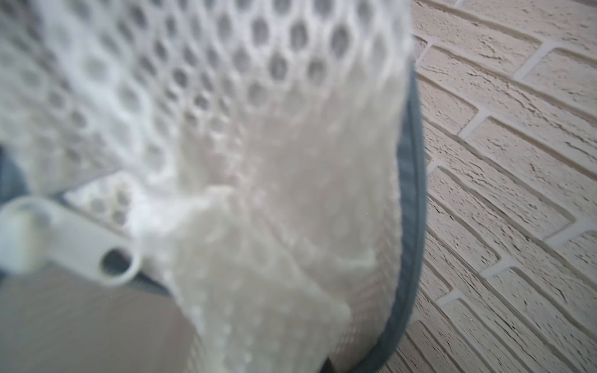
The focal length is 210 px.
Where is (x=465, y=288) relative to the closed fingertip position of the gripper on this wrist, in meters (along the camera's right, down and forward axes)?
(0.304, 0.118, 0.263)

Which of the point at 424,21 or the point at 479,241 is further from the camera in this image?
the point at 424,21

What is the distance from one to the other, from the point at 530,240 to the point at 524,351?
0.501ft

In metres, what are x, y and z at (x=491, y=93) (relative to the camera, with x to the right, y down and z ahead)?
(0.307, -0.126, 0.315)

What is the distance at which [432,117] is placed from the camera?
377mm

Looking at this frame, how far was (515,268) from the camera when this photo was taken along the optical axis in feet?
1.022

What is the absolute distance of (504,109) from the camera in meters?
0.305

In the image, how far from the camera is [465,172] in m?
0.345

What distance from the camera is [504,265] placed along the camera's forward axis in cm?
32.1

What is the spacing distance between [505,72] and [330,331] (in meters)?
0.432

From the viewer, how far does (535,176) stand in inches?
11.18

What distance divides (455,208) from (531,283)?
0.411 feet

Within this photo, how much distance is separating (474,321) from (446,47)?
0.434m

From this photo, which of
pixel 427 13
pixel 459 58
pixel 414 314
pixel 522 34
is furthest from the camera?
pixel 414 314

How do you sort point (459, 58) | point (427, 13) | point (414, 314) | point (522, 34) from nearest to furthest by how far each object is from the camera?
1. point (522, 34)
2. point (459, 58)
3. point (427, 13)
4. point (414, 314)

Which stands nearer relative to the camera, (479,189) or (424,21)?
(479,189)

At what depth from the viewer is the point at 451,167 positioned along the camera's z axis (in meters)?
0.361

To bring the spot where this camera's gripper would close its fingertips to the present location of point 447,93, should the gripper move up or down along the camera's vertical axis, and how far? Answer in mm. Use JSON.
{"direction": "up", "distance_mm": 194}

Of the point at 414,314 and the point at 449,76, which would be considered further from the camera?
the point at 414,314

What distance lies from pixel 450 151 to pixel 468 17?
0.195 meters

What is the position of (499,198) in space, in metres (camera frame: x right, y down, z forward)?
(0.322, 0.022, 0.317)

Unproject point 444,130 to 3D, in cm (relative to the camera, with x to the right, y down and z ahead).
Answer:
(27.3, -8.5, 36.4)

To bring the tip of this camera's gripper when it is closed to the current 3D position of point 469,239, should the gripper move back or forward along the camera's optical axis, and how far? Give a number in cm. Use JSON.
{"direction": "forward", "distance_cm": 25.4}

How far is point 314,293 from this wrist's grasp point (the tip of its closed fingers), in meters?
0.045

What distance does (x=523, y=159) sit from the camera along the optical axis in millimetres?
293

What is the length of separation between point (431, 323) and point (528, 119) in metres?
0.354

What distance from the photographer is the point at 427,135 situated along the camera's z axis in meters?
0.386
